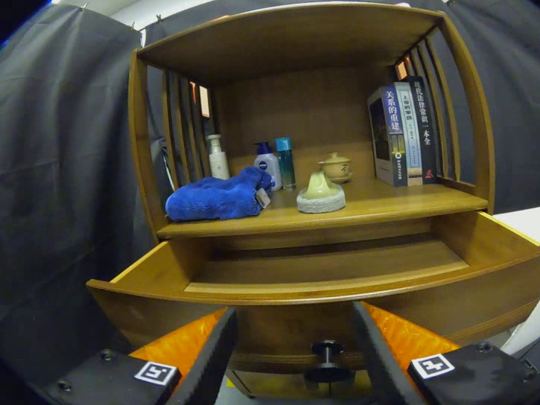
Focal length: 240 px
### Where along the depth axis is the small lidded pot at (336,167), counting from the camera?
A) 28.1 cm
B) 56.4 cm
B)

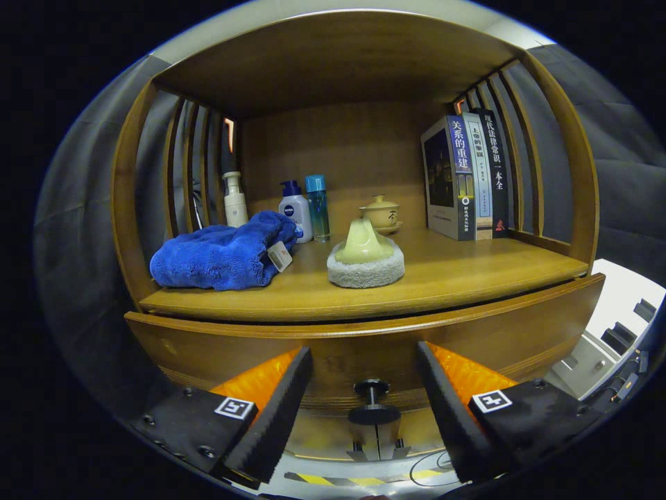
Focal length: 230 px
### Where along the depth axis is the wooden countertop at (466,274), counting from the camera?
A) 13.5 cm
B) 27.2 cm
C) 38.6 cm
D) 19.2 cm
D)

